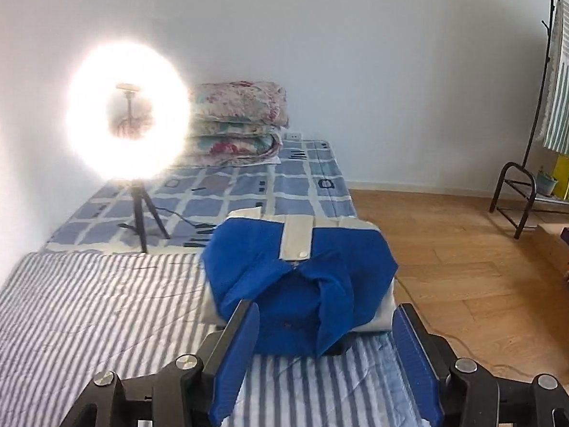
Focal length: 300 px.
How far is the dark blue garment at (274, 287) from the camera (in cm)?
47.4
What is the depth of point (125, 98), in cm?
49.0
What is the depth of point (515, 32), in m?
1.323
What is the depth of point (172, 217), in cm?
83.0
